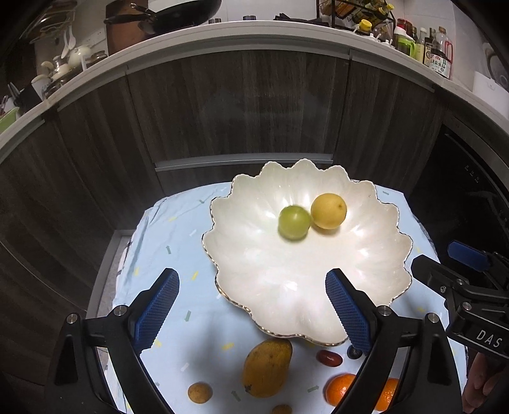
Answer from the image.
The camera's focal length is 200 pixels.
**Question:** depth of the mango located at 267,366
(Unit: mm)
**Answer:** roughly 158 millimetres

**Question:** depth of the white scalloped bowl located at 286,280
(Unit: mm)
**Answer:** roughly 254 millimetres

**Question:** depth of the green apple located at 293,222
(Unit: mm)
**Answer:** roughly 271 millimetres

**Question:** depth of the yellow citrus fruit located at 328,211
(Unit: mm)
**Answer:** roughly 266 millimetres

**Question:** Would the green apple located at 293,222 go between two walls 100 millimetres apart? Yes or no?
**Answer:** yes

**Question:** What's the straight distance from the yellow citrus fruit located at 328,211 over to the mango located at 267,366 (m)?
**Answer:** roughly 0.216 metres

